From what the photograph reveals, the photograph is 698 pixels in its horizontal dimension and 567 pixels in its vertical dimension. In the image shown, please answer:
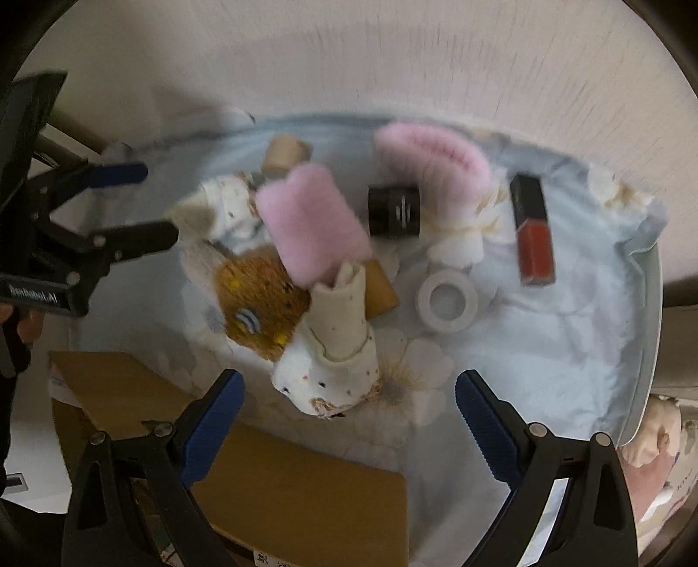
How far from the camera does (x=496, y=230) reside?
0.16 metres

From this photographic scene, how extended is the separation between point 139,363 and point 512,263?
0.35 m

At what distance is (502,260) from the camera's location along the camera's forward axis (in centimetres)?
15.7

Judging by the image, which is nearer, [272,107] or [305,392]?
[305,392]

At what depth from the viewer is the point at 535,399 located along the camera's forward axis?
142mm

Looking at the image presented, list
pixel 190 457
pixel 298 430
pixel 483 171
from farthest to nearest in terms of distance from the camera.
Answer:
pixel 298 430, pixel 483 171, pixel 190 457

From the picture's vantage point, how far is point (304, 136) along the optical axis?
0.20 metres

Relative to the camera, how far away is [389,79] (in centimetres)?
13.9

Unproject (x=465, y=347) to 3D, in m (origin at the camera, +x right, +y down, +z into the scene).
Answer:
(0.075, 0.035, 0.159)

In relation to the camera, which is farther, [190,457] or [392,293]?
[392,293]

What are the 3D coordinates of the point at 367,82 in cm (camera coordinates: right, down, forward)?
(1.4, -15.4, 15.1)

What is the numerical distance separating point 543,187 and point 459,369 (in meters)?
0.14

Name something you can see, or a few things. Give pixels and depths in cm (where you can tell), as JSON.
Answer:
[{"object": "brown knitted sock", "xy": [257, 300], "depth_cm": 15.2}, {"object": "black jar", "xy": [394, 212], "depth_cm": 15.3}, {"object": "white tape ring", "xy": [447, 300]}, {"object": "red lip gloss", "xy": [534, 231], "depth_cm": 13.6}, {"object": "pink fluffy sock", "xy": [310, 226]}, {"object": "open cardboard box", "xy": [279, 475]}]

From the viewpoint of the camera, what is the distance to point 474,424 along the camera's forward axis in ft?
0.28

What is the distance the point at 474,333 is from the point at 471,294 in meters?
0.03

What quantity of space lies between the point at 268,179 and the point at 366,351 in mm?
159

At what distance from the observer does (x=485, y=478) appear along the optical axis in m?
0.14

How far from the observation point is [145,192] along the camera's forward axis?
242 mm
